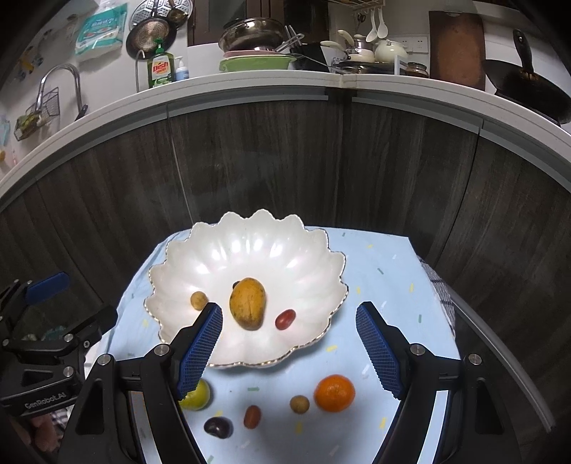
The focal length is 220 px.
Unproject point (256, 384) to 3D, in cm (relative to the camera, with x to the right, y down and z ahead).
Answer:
(-4.0, 16.7, 22.5)

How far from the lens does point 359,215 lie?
0.604 metres

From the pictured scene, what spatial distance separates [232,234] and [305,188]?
0.306m

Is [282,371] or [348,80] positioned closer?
[282,371]

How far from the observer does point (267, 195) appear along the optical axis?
57.3 cm

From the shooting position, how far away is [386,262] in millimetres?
375

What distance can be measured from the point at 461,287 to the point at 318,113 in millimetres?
528

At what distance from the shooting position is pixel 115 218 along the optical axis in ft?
1.340

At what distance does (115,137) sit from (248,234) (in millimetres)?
367

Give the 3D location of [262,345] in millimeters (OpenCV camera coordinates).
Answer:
(-34, 128, 260)

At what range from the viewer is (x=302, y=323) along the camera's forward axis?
0.908 ft

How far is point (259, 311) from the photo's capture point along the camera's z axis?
0.910ft

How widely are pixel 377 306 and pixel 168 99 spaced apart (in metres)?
0.531

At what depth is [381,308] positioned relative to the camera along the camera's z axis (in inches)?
11.91

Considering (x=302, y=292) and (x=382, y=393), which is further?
(x=302, y=292)

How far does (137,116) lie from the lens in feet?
1.034

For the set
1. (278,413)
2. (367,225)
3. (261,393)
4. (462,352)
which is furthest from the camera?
(367,225)

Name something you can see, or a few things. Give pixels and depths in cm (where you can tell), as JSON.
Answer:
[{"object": "mango", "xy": [248, 303], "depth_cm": 27.6}, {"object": "white scalloped bowl", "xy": [249, 250], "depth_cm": 39.0}, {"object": "table", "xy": [385, 286], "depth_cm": 33.5}, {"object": "soap bottle", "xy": [160, 69]}]
